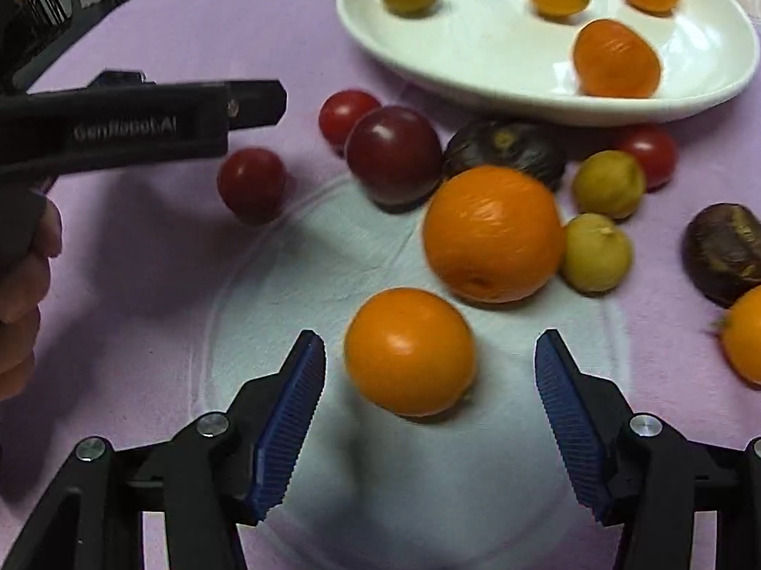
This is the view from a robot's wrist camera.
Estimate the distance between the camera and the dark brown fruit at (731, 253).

around 132mm

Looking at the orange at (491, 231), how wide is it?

around 43mm

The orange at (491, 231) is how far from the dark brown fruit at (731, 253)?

around 90mm

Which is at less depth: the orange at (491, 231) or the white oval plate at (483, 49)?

the orange

